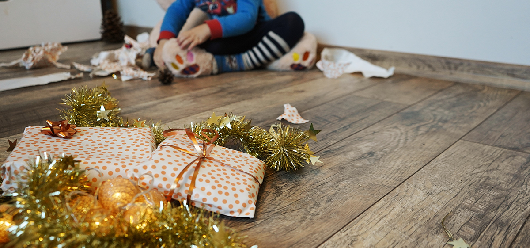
- How far apart, point to point, are the spot at pixel <477, 192> and the gold tinsel garland located at <226, 125>?
(a) 27.2 centimetres (b) 17.1 centimetres (c) 43.2 centimetres
- (c)
- What's the distance from my viewpoint to the gold tinsel garland located at <226, 125>?
(a) 80.9 centimetres (b) 280.4 centimetres (c) 150.6 centimetres
- (a)
- Which is farther away in this picture, the spot at pixel <140, 196> or the spot at pixel <335, 192>?
(a) the spot at pixel <140, 196> (b) the spot at pixel <335, 192>
- (b)
